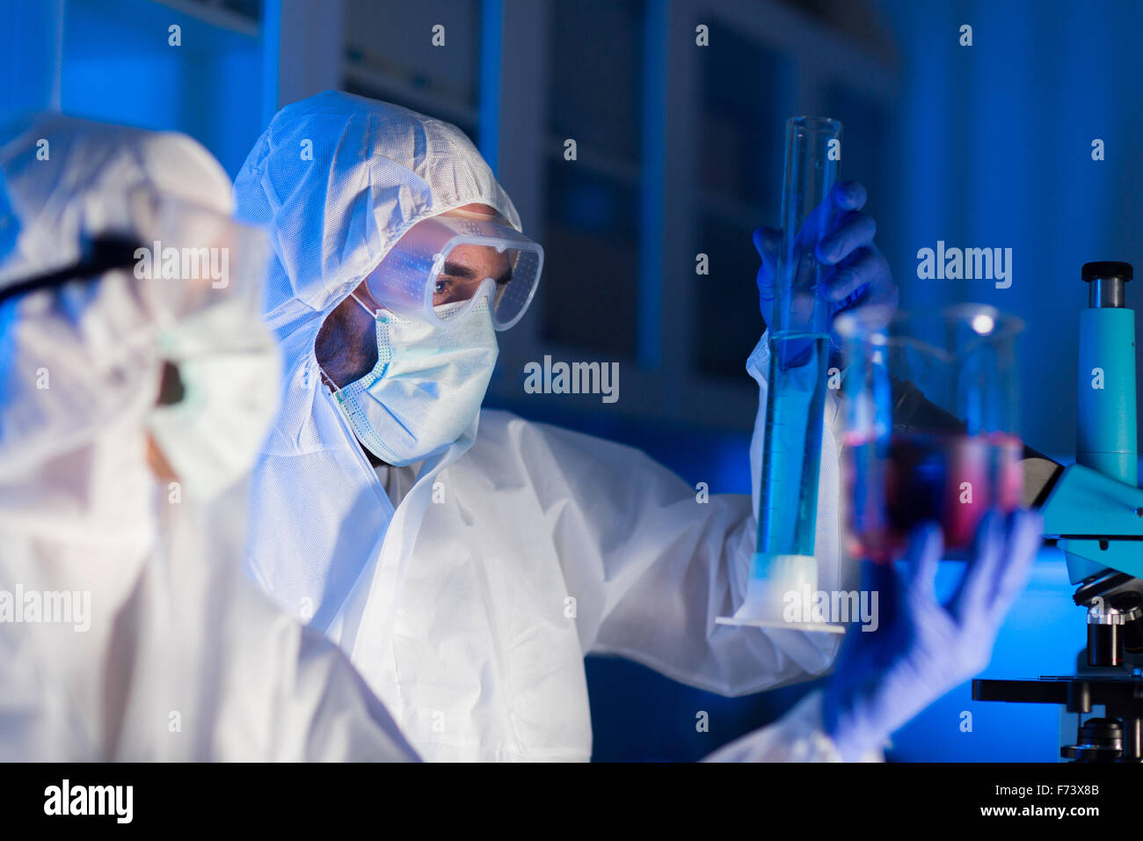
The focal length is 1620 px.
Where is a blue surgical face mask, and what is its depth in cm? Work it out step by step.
Pixel: (422, 383)
Opposite edges: (367, 448), (487, 299)
Size in pixels = sqrt((487 - 367)**2 + (448 - 299)**2) = 191 px
Physical size ~ 13.4 cm
Distance = focal length * physical size / size in pixels = 1620 * 13.4 / 191 = 113.7 cm
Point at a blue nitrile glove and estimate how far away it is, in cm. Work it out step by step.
Pixel: (925, 631)
Opposite edges: (833, 741), (1028, 512)
Size in pixels = sqrt((1028 - 833)**2 + (741 - 512)**2) = 301 px
Physical size ~ 17.4 cm
Distance = focal length * physical size / size in pixels = 1620 * 17.4 / 301 = 93.6 cm
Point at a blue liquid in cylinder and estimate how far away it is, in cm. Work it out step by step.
Pixel: (792, 443)
Opposite edges: (783, 552), (801, 333)
Size in pixels = sqrt((801 - 783)**2 + (552 - 333)**2) = 220 px
Physical size ~ 13.8 cm
Distance = focal length * physical size / size in pixels = 1620 * 13.8 / 220 = 101.6 cm
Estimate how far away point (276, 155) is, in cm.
111.5
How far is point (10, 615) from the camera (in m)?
0.903
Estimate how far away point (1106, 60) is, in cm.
110.2
